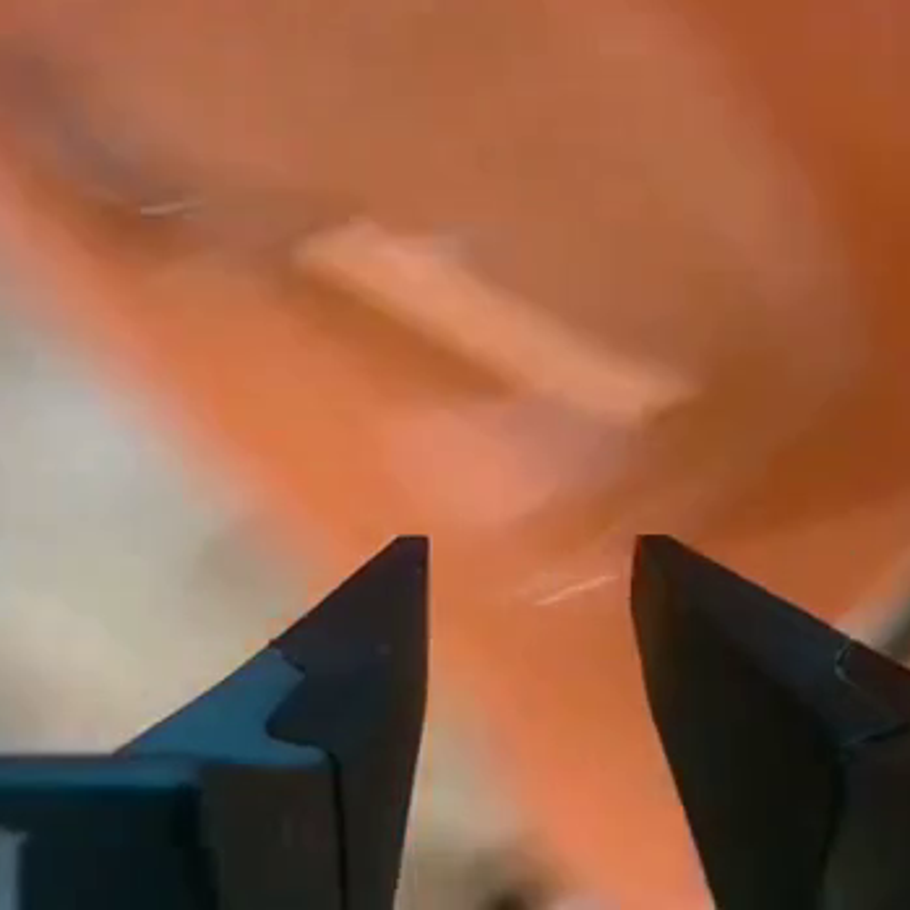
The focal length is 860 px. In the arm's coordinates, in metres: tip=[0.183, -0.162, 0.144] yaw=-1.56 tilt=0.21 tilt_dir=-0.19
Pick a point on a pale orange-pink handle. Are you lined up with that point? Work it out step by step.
Pale orange-pink handle: at (475, 324)
Spot straight below the gripper: (485, 421)
Offset right in the picture ≈ -0.004 m
Offset up in the picture ≈ 0.029 m
Picture right, in the arm's axes = (cos(yaw), sin(yaw)) = (cos(-1.56), sin(-1.56)) = (0.011, -1.000)
Picture up, in the arm's axes = (-sin(yaw), cos(yaw)) = (1.000, 0.011)
Move = offset right × picture right + offset up × picture up = -0.004 × (0.011, -1.000) + 0.029 × (1.000, 0.011) = (0.029, 0.004) m
New position = tip + move = (0.183, -0.162) + (0.029, 0.004) = (0.212, -0.158) m
Length of the move = √(0.029² + 0.004²) = 0.029 m
Lined up (within 0.02 m)? 0.029 ≥ 0.02, so no
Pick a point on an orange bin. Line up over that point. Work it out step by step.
Orange bin: at (893, 233)
Spot straight below the gripper: (485, 421)
Offset right in the picture ≈ 0.120 m
Offset up in the picture ≈ 0.058 m
Picture right, in the arm's axes = (cos(yaw), sin(yaw)) = (cos(-1.56), sin(-1.56)) = (0.011, -1.000)
Picture up, in the arm's axes = (-sin(yaw), cos(yaw)) = (1.000, 0.011)
Move = offset right × picture right + offset up × picture up = 0.120 × (0.011, -1.000) + 0.058 × (1.000, 0.011) = (0.059, -0.119) m
New position = tip + move = (0.183, -0.162) + (0.059, -0.119) = (0.242, -0.281) m
Length of the move = √(0.059² + (-0.119)²) = 0.133 m
Lined up already (within 0.02 m)? 0.133 ≥ 0.02, so no
